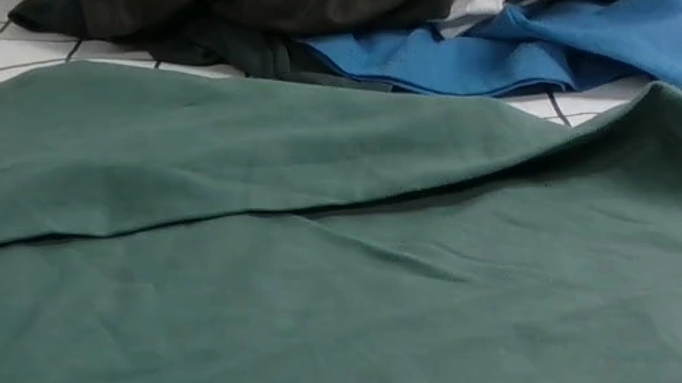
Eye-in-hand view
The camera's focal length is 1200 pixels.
The depth of the surface at (278, 76) is 60.4 cm.
The depth of the surface at (612, 66) is 57.6 cm.
The depth of the surface at (257, 139) is 51.8 cm.
